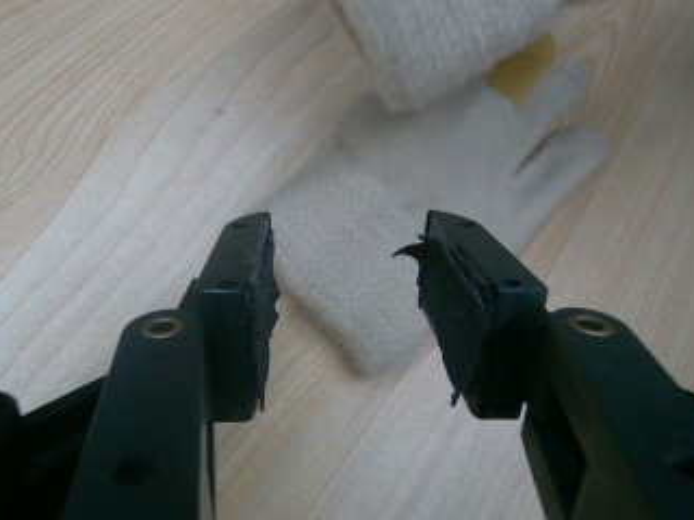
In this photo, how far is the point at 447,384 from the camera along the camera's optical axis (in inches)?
6.83

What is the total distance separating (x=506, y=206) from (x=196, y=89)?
0.14 metres

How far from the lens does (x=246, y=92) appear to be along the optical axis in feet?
0.67

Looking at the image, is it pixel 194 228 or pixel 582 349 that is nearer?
pixel 582 349

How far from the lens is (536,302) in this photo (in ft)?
0.26

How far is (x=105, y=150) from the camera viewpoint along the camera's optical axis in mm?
179

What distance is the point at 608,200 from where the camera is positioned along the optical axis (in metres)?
0.22

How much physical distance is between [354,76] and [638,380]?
0.629 feet

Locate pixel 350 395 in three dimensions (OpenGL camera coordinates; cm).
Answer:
(0.1, -4.7, -16.4)

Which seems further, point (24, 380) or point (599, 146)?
point (599, 146)

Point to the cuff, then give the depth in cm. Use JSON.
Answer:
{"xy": [345, 269], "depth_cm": 17.7}

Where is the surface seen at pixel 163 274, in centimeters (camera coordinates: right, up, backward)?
(-6.6, -0.5, -16.6)

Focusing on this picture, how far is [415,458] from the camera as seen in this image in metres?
0.16

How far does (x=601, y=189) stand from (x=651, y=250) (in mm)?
34

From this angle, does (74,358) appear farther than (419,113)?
No

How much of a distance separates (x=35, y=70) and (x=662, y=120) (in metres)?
0.30

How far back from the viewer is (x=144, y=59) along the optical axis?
0.20 m

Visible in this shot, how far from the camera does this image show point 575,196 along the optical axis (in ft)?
0.73
